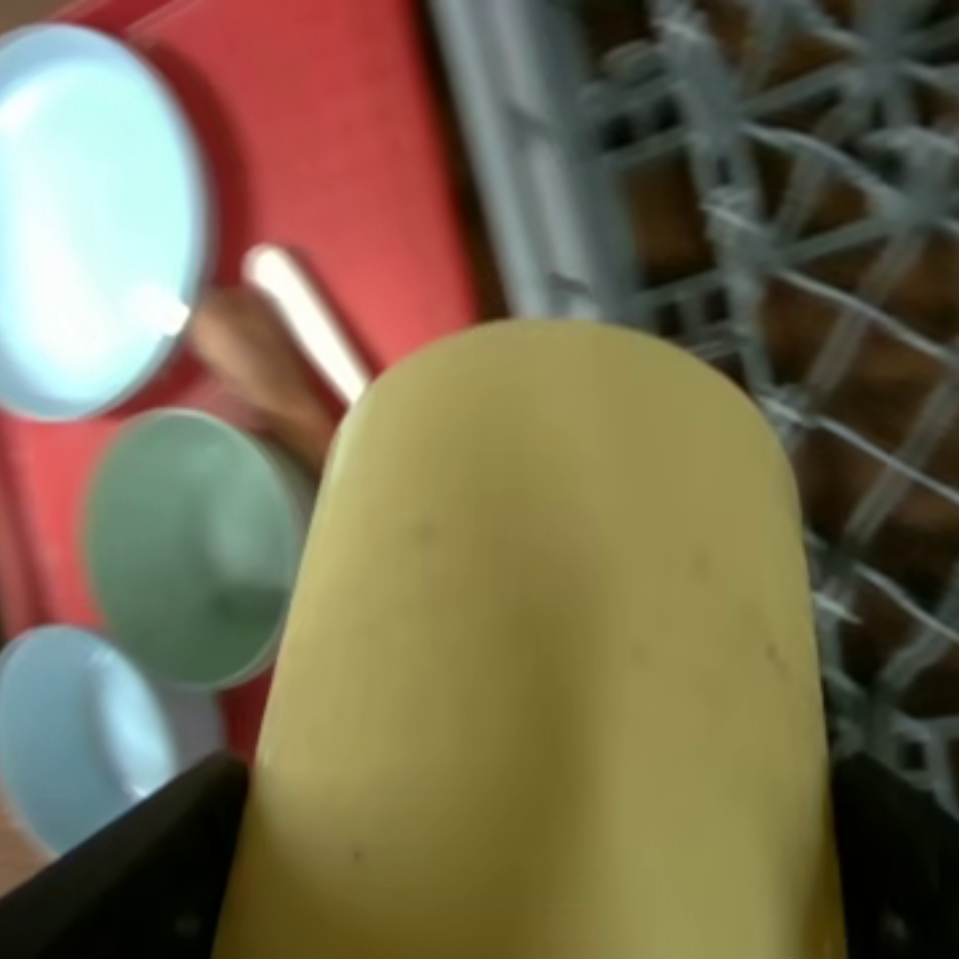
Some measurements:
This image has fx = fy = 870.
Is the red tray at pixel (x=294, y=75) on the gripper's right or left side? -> left
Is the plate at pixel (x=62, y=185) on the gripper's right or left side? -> left
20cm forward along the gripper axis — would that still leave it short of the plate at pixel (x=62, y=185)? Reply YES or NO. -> YES
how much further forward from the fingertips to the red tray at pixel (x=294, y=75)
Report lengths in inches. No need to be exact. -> 14
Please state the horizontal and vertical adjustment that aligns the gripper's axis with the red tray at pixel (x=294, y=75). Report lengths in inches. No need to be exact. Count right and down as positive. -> -4, -3
